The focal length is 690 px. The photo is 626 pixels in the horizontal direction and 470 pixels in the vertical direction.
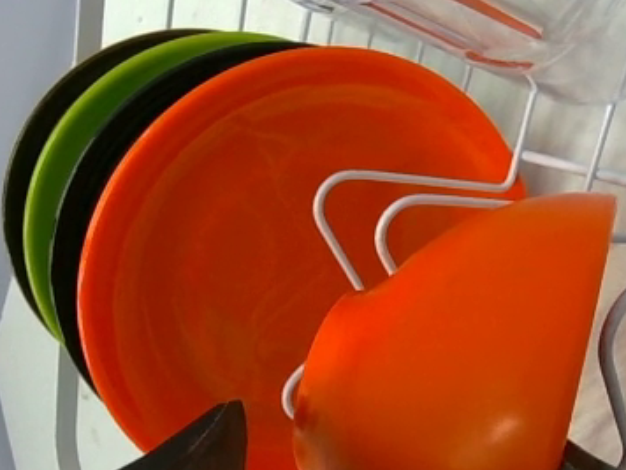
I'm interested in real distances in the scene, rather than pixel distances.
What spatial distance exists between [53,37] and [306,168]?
0.539 metres

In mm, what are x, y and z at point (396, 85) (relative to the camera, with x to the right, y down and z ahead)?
(25, -43, 207)

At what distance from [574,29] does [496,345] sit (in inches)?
3.68

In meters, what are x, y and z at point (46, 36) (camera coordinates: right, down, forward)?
(-0.238, -0.177, 0.669)

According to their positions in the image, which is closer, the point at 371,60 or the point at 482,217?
the point at 482,217

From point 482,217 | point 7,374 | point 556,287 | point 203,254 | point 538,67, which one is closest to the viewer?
point 556,287

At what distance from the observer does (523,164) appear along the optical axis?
0.813ft

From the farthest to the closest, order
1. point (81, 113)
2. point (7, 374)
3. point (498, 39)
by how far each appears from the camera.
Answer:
point (7, 374), point (81, 113), point (498, 39)

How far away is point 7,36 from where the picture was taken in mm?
655

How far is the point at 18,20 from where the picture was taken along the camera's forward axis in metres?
0.648

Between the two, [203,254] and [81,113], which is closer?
[203,254]

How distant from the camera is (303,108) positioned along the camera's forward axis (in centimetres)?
20.3

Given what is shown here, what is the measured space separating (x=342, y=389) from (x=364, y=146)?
0.105 meters

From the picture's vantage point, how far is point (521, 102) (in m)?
0.251

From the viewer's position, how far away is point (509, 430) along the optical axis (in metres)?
0.101

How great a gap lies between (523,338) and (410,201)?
3.28 inches

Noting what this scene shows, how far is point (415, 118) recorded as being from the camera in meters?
0.213

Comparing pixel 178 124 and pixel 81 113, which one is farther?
pixel 81 113

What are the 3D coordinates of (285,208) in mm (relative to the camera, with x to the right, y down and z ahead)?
(-8, -8, 215)

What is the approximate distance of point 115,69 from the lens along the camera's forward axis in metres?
0.244

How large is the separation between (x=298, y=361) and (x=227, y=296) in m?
0.033

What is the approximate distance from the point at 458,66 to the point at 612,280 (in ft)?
0.350

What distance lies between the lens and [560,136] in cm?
23.7
